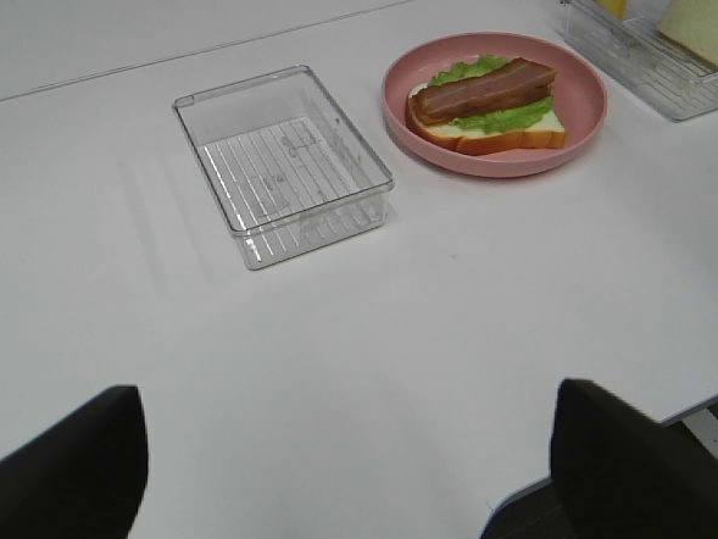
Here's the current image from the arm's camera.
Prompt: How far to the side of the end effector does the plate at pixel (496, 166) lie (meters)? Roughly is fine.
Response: right by 0.13 meters

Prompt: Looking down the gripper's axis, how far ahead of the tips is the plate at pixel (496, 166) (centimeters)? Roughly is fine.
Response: 41 centimeters

